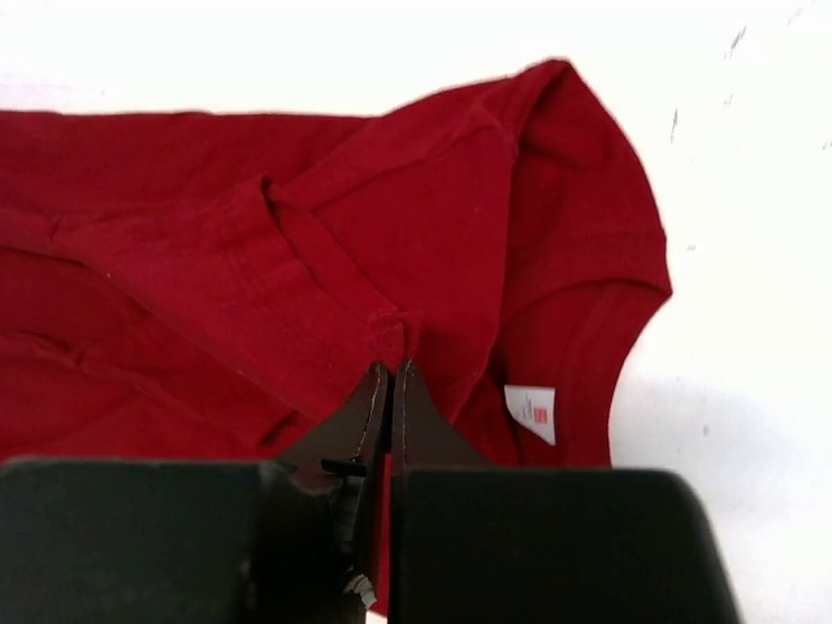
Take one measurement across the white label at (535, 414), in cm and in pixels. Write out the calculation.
Actual size ≈ 1.9 cm
Edges: (512, 415), (553, 414)
Apparent size = √((553 − 512)² + (415 − 414)²) = 41 px
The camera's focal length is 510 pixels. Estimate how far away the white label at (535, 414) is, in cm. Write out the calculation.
Depth = focal length × actual size / apparent size = 510 × 1.9 / 41 = 23.6 cm
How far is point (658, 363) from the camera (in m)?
0.23
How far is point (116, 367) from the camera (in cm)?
25.9
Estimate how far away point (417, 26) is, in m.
0.25
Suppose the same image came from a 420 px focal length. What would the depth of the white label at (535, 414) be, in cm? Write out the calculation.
Depth = focal length × actual size / apparent size = 420 × 1.9 / 41 = 19.5 cm
